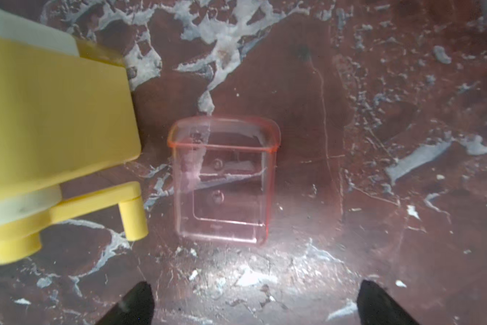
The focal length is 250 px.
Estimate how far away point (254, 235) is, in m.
0.15
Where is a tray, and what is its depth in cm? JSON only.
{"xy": [224, 182], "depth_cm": 14.8}
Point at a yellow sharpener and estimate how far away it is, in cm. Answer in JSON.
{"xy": [17, 109], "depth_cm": 8.5}
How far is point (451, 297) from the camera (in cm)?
13.6
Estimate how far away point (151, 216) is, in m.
0.16
